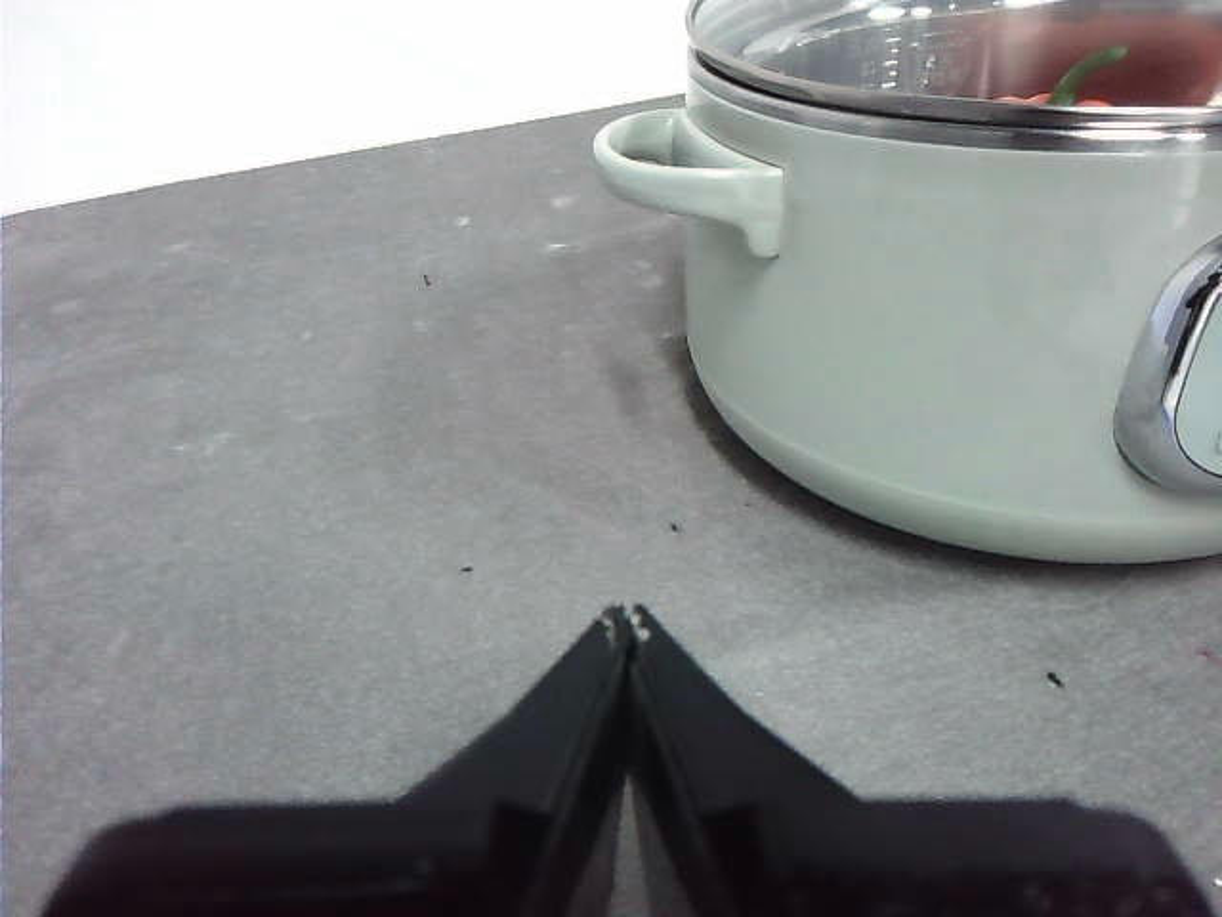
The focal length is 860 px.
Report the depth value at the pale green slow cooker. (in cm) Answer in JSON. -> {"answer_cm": 20.8}
